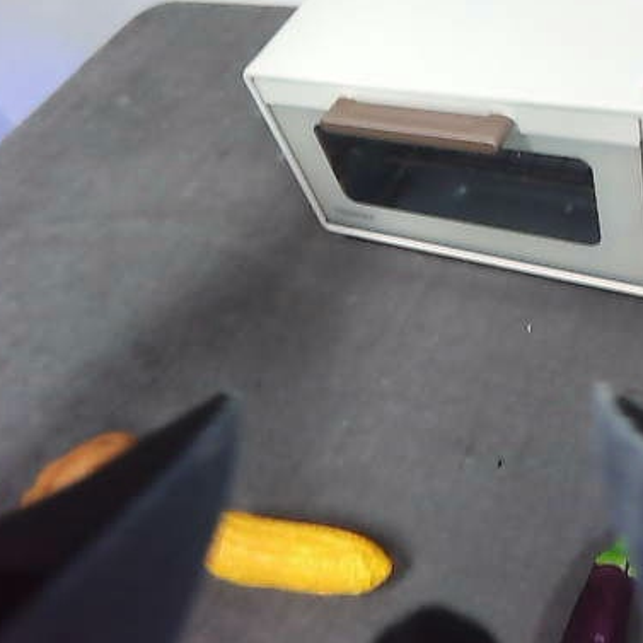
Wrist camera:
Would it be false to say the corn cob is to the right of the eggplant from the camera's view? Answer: yes
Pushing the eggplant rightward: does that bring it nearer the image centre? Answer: no
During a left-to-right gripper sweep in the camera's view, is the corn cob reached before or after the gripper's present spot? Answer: before
